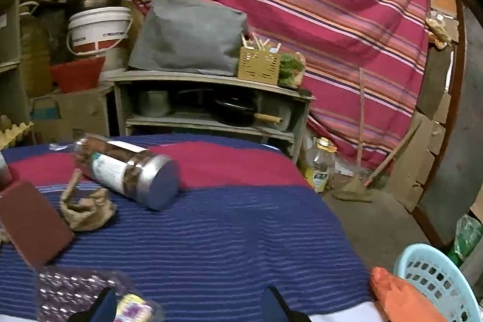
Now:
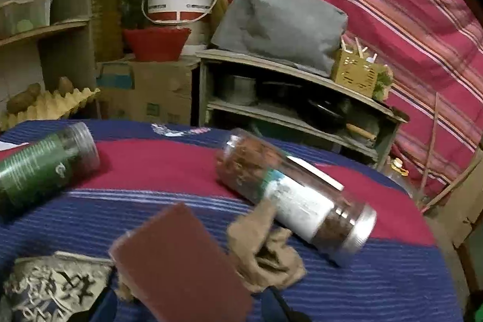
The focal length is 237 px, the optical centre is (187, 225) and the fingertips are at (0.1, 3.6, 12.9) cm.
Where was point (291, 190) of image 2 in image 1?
[104, 162]
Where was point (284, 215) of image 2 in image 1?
[105, 180]
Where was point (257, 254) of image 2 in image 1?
[66, 200]
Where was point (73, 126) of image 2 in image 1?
out of view
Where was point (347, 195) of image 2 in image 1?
[142, 154]
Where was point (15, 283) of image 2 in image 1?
out of view
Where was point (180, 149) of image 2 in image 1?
[61, 158]
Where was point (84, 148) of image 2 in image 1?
out of view
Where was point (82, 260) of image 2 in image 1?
out of view
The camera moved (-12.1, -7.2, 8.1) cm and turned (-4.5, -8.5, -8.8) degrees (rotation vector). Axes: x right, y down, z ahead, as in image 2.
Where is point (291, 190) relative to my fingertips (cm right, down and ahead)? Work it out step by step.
Same point in image 1: (104, 162)
Lens distortion: too large to triangulate
Estimated depth ≈ 16.6 cm
Right of the camera ≈ 7.9 cm
Down from the camera ≈ -2.6 cm
Offset = (right, down, depth) − fingertips = (7.9, -2.6, 16.6) − (0.1, 3.6, 12.9) = (7.8, -6.2, 3.7) cm
Would closing now pinch that exact spot? no
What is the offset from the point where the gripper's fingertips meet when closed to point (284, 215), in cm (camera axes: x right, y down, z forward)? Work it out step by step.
Same point in image 1: (105, 180)
Lens distortion: too large to triangulate
Estimated depth ≈ 17.7 cm
Right of the camera ≈ 7.7 cm
Down from the camera ≈ -0.8 cm
Offset = (right, down, depth) − fingertips = (7.7, -0.8, 17.7) − (0.1, 3.6, 12.9) = (7.6, -4.4, 4.8) cm
Would closing now pinch that exact spot? no
